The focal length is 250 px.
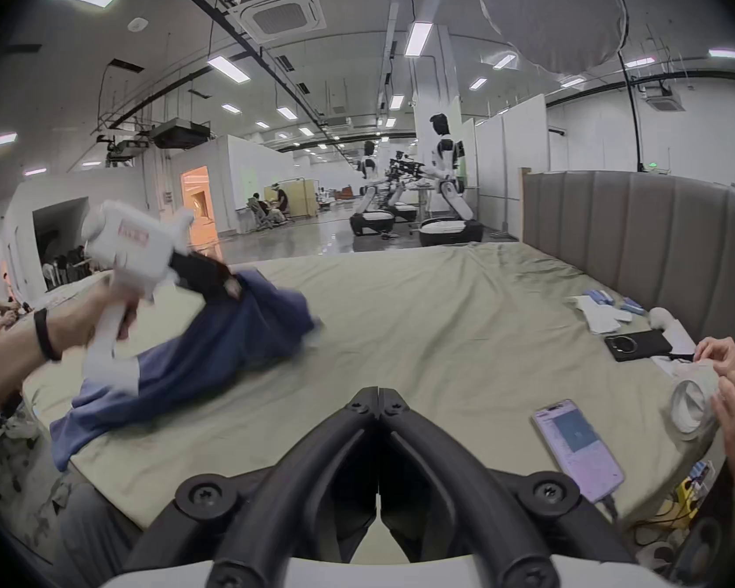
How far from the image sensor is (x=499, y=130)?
8.700 ft

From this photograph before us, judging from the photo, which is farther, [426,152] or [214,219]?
[214,219]

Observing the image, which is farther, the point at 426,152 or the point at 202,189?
the point at 202,189

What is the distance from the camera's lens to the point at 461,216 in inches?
99.72

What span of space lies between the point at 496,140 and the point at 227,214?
7.109 metres

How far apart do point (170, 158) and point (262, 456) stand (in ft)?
30.707

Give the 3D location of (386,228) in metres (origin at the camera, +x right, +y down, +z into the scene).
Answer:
(0.303, -1.063, 3.945)

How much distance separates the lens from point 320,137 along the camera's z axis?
7375 millimetres

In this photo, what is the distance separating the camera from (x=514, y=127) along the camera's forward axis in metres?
2.259

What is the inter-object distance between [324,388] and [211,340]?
189 millimetres

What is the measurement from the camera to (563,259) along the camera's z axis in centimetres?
74.6

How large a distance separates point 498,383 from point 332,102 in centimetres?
954.3

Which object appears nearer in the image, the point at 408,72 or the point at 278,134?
the point at 408,72

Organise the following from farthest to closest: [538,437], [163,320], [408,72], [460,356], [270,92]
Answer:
[270,92]
[408,72]
[163,320]
[460,356]
[538,437]

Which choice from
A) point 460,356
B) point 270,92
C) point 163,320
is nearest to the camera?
point 460,356

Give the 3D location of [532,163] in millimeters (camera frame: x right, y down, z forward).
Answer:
(1846, -1467, 2146)

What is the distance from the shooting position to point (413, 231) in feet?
13.127

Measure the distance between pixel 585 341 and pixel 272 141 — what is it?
9.458 meters

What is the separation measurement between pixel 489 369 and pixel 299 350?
333mm

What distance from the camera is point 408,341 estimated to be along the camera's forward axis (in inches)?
17.73

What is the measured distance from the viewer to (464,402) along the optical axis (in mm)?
303

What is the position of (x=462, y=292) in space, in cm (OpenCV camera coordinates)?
(24.5, -0.2, 61.6)

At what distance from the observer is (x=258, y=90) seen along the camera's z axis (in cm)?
566.5
